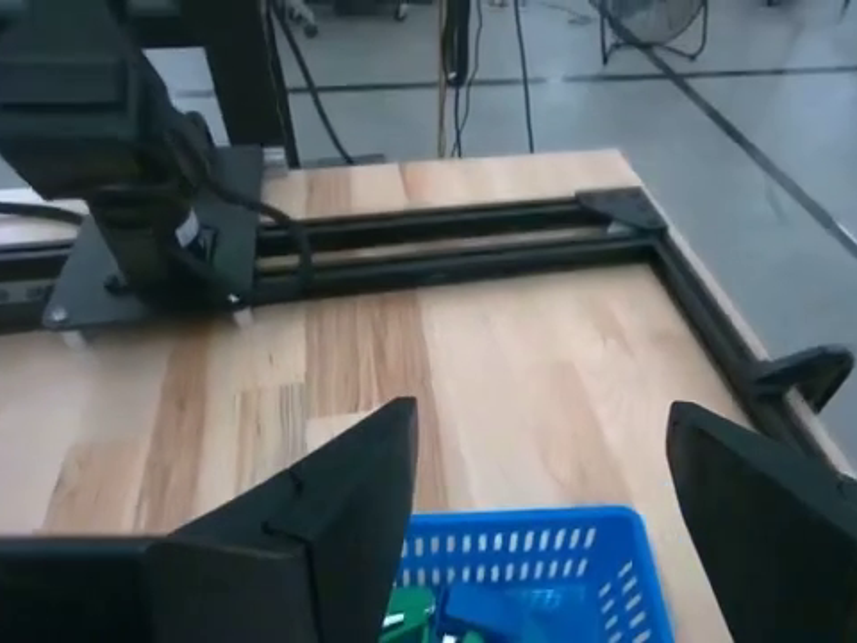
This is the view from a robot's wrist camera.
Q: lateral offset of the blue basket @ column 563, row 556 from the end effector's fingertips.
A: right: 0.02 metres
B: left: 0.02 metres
A
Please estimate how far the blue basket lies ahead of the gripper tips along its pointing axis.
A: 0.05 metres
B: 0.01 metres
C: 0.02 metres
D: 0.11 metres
D
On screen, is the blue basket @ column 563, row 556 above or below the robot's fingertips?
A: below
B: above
A
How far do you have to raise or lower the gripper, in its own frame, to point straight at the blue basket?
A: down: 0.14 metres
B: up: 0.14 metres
A
